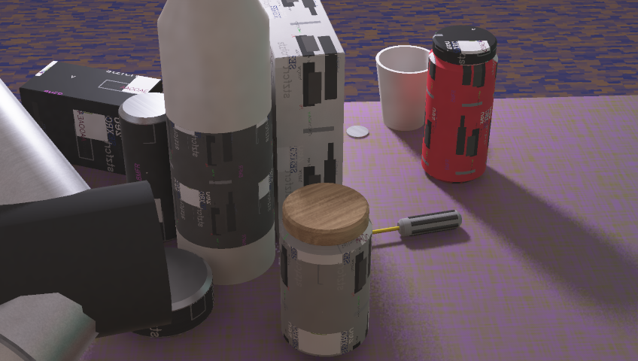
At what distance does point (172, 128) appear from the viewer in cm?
82.3

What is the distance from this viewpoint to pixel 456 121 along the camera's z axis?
98.0 cm

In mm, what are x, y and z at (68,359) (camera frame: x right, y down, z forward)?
(-148, 106, 600)

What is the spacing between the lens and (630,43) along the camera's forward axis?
10.069ft

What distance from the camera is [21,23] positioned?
317.1 cm

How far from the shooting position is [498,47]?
9.989 feet

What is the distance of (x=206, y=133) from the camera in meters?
0.806

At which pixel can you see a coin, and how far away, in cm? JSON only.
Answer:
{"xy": [357, 131], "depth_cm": 110.7}

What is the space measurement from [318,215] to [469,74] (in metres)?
0.269

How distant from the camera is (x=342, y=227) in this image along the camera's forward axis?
2.450ft

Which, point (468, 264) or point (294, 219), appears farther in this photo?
point (468, 264)

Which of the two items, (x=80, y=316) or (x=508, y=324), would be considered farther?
(x=508, y=324)

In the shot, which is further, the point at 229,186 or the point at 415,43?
the point at 415,43

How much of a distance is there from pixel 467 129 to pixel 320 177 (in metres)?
0.168

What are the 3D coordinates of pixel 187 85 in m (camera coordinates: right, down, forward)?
(-0.102, -0.074, 0.786)

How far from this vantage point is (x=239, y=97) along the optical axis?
2.603 ft

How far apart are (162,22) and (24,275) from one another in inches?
10.51

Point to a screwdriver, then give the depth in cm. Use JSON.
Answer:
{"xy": [426, 223], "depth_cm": 94.4}

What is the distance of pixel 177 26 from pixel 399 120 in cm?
39.2
